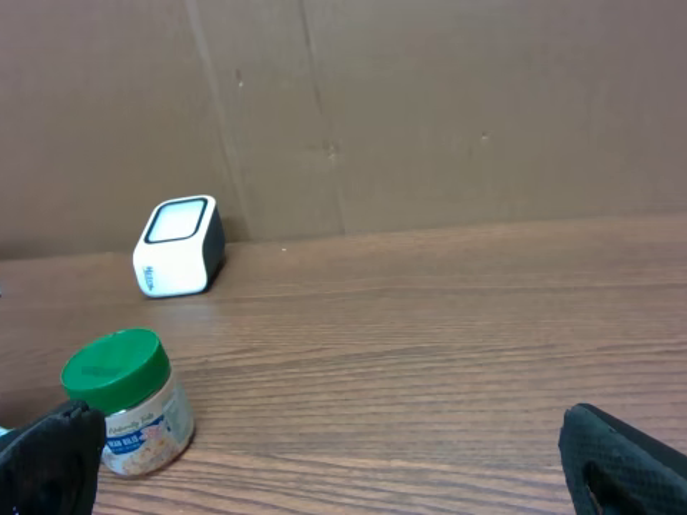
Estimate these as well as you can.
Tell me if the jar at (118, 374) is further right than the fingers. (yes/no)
No
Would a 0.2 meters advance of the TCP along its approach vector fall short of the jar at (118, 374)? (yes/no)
No
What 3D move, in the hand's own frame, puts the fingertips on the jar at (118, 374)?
0.145 meters to the left; 0.123 meters down; 0.167 meters forward
